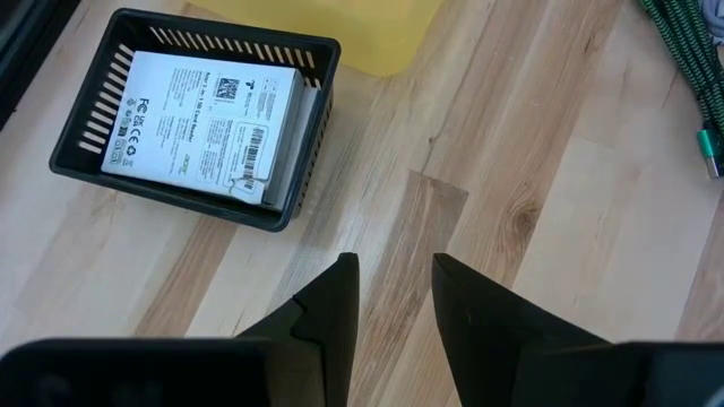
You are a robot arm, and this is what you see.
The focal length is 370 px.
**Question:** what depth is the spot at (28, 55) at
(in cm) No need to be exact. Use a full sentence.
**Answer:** Seen from the camera, the spot at (28, 55) lies at a depth of 30 centimeters.

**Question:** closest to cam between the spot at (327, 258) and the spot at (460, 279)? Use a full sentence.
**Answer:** Between the spot at (327, 258) and the spot at (460, 279), the one that comes first in depth is the spot at (460, 279).

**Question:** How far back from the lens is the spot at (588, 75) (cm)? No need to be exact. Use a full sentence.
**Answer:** The distance from the camera to the spot at (588, 75) is 24 centimeters.

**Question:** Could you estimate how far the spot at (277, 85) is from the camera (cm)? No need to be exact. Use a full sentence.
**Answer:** In this image, the depth of the spot at (277, 85) is roughly 22 centimeters.

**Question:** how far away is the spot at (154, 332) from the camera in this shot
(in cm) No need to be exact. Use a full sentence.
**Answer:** The camera is separated from the spot at (154, 332) by 24 centimeters.

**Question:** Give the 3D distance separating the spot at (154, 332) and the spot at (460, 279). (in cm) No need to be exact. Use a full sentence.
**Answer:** The spot at (154, 332) and the spot at (460, 279) are 23 centimeters apart.

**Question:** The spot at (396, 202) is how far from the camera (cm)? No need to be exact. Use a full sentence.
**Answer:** In camera coordinates, the spot at (396, 202) has a depth of 24 centimeters.

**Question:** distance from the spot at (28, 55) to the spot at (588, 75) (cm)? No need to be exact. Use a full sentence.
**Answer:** The segment joining the spot at (28, 55) and the spot at (588, 75) has a length of 42 centimeters.

